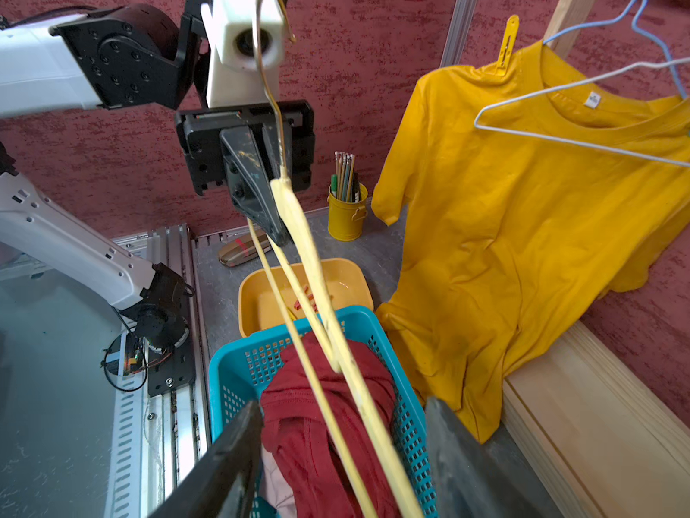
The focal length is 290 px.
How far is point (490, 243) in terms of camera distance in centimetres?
52.5

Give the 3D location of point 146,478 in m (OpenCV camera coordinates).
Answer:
(-0.280, 0.288, 0.408)

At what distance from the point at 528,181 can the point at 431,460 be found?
18.26 inches

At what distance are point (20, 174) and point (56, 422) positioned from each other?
0.353m

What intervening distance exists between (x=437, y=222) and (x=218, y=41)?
0.477 m

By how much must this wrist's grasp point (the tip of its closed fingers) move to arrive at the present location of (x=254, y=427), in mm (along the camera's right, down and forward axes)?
(-26, -2, -9)

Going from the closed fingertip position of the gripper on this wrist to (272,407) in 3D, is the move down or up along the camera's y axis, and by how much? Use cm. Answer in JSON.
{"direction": "down", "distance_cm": 11.8}

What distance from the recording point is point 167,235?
719mm

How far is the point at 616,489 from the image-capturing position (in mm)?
442

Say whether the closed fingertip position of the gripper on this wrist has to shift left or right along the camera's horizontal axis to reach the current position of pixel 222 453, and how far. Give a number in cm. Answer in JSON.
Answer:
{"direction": "left", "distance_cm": 2.9}

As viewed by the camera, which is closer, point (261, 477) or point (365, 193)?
point (261, 477)

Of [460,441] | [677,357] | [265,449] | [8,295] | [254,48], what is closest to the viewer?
[460,441]

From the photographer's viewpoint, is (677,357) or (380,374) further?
(677,357)

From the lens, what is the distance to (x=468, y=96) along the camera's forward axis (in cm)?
39.3

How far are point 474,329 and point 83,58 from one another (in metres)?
0.606

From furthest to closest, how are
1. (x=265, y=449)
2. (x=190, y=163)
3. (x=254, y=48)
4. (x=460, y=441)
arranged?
1. (x=265, y=449)
2. (x=190, y=163)
3. (x=254, y=48)
4. (x=460, y=441)

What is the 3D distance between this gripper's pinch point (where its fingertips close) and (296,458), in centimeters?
29.0

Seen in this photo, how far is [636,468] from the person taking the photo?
461 millimetres

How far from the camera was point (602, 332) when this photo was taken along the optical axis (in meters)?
0.590

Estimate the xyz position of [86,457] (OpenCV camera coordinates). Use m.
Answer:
(-0.375, 0.268, 0.418)

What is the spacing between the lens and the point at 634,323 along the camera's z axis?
0.537 m

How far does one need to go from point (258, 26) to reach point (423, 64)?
28.59 inches

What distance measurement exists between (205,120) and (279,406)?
298mm

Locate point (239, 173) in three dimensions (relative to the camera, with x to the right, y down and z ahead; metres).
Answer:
(-0.072, -0.055, 0.197)

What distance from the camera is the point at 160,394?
477 mm

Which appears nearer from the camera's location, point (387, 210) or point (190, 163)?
point (190, 163)

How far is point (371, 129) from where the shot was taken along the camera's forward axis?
0.799m
